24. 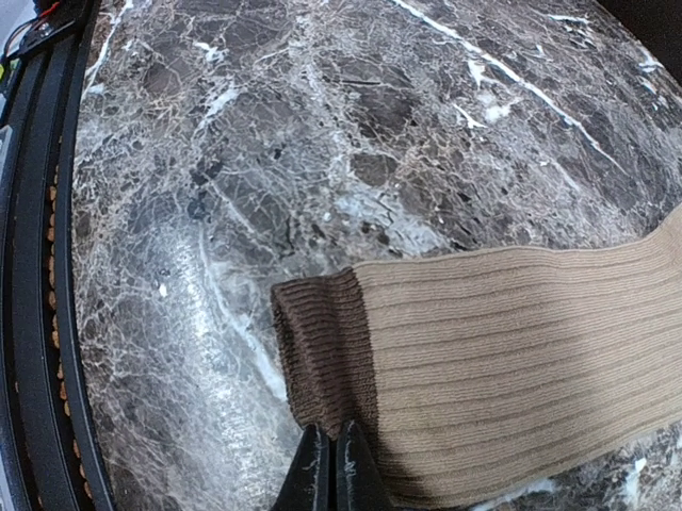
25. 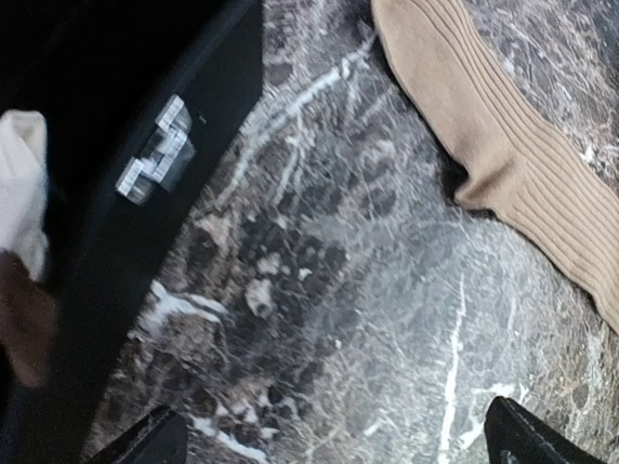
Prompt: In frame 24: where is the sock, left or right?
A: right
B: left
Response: A: right

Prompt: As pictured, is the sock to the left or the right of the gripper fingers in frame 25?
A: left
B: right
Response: B: right

